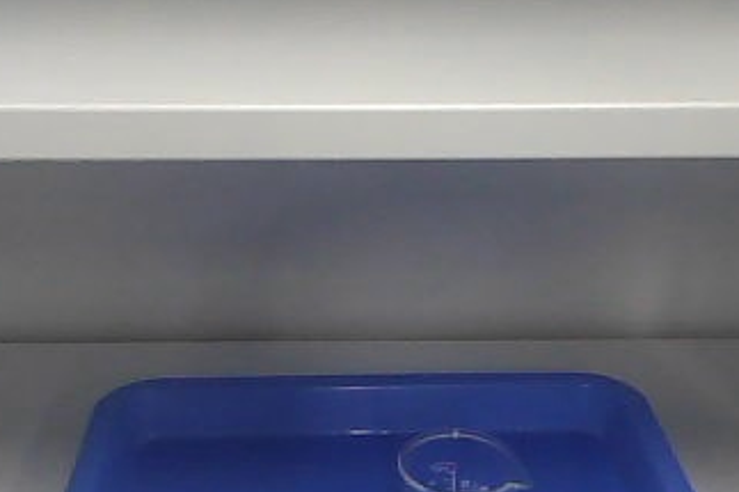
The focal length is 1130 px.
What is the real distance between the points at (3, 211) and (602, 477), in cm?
43.6
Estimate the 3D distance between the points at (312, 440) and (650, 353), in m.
0.26
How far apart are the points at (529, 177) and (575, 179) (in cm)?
3.1
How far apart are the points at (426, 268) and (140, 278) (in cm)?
20.3
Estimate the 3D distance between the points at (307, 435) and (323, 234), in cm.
16.4
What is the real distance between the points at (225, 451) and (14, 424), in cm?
14.3
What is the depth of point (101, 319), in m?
0.81
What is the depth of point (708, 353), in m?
0.79
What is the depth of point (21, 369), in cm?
77.0
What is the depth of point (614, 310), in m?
0.81
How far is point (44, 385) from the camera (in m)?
0.75
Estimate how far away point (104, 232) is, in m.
0.78
